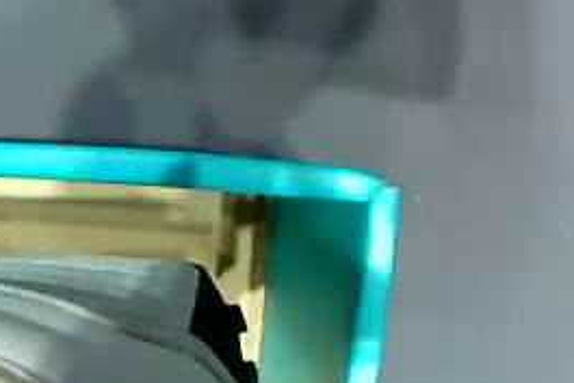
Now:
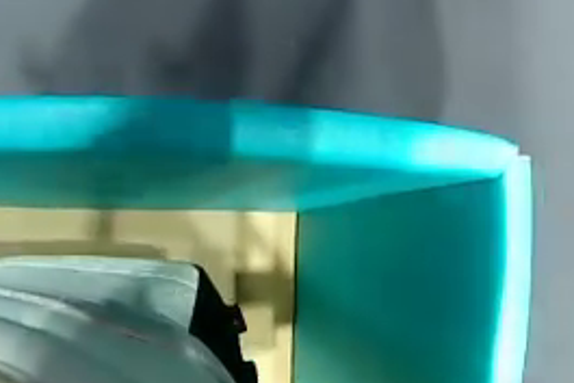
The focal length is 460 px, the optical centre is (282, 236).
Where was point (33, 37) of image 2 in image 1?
[58, 49]
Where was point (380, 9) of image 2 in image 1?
[365, 26]
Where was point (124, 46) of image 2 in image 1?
[135, 59]
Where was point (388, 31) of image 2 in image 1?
[371, 46]
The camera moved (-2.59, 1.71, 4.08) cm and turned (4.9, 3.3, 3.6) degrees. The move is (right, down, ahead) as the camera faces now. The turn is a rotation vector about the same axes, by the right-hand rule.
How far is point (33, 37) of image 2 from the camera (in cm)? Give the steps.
Match in image 1: (58, 49)
Lens distortion: too large to triangulate
Depth by eye ≈ 18.1 cm
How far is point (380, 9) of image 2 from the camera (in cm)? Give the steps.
Match in image 1: (365, 26)
Lens distortion: too large to triangulate
Depth by eye ≈ 22.7 cm
